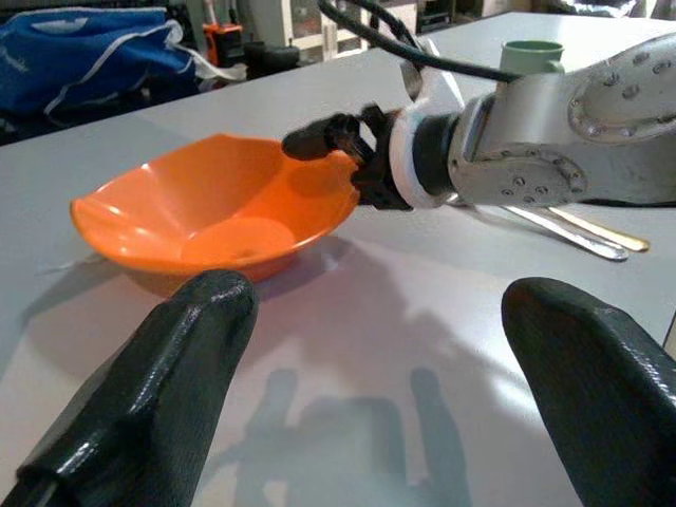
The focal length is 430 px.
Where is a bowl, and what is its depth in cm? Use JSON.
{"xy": [211, 211], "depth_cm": 35.3}
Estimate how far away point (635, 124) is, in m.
0.159
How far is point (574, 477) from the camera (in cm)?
7.7
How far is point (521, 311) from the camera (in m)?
0.094
